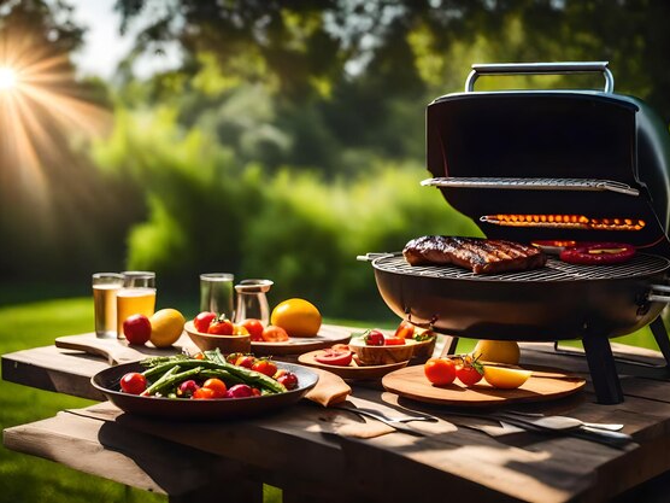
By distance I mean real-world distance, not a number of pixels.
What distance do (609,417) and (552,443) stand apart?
0.33 metres

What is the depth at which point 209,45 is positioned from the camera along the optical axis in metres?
12.2

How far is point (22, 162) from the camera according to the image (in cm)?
1318

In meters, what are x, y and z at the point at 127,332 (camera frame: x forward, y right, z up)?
(3.56, -0.79, -0.31)

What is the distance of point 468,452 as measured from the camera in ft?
7.20

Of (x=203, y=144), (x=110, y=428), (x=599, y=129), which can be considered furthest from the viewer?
(x=203, y=144)

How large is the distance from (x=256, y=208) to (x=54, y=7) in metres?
3.70

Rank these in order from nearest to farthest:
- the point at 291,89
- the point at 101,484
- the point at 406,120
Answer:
1. the point at 101,484
2. the point at 291,89
3. the point at 406,120

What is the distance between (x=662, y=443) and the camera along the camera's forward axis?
255 cm

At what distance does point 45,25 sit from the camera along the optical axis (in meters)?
12.1

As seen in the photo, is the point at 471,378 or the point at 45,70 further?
the point at 45,70

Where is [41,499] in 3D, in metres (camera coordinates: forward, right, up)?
(4.93, -1.53, -1.30)

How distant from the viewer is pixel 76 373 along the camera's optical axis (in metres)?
3.21

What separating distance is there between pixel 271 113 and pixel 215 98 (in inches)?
74.7

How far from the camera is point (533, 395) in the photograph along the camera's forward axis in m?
2.60

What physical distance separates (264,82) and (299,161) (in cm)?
317

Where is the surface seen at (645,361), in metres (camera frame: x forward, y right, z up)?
(3.39, 1.12, -0.39)

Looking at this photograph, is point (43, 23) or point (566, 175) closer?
point (566, 175)

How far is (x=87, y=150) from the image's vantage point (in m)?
13.0

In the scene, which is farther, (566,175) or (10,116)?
(10,116)

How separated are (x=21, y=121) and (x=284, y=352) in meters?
11.1

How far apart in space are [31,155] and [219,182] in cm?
350

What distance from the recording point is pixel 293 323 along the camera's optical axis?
360cm
